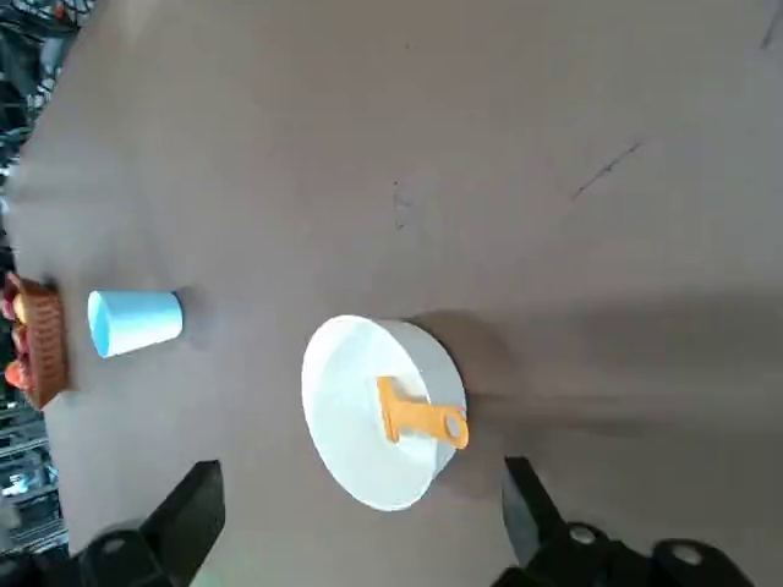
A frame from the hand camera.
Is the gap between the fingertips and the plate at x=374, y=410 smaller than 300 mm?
yes
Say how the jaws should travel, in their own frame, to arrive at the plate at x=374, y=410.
left 5 mm; down 47 mm; forward 175 mm
